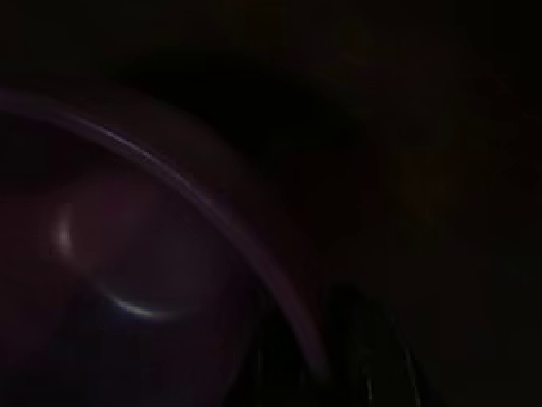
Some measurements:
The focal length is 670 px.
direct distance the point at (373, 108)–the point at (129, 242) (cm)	6.5
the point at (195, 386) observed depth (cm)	15.7
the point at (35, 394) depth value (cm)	14.8
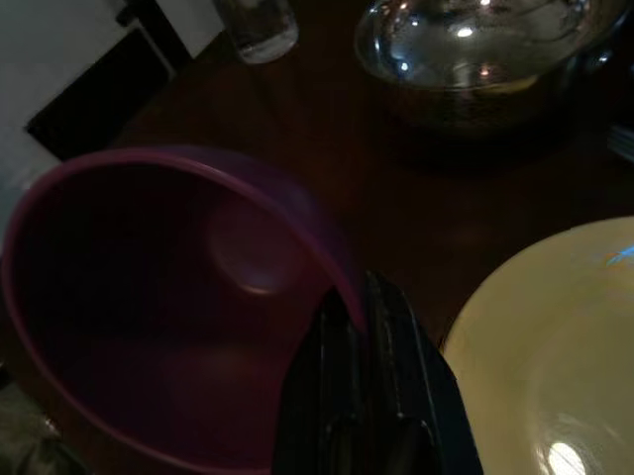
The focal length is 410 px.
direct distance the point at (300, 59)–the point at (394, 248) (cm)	27.0
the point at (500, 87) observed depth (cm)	21.4
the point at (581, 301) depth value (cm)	19.4
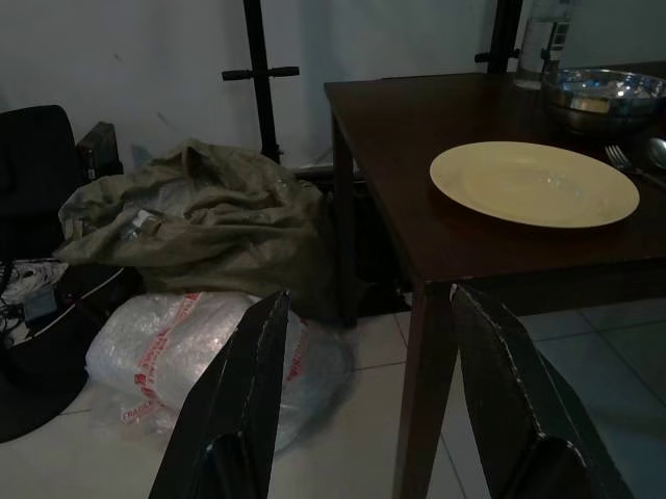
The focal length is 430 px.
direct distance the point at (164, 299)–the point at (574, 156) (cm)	85.6
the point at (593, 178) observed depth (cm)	49.3
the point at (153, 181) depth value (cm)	109.2
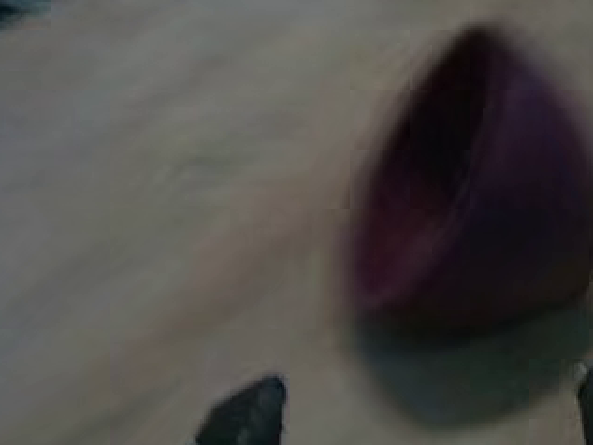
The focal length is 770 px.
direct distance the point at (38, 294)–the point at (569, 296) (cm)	16.6
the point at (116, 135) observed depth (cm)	32.6
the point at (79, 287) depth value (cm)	25.3
